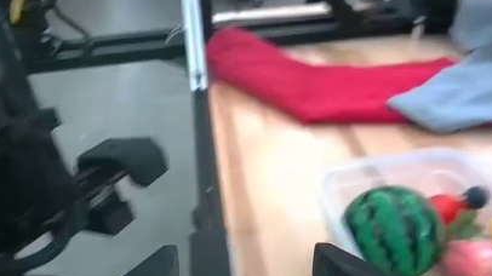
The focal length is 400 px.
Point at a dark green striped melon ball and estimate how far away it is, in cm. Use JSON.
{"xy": [393, 220], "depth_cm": 22.6}
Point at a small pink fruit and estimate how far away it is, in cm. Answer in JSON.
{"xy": [470, 262], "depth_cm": 22.1}
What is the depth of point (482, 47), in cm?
47.3
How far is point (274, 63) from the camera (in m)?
0.48
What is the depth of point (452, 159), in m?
0.29
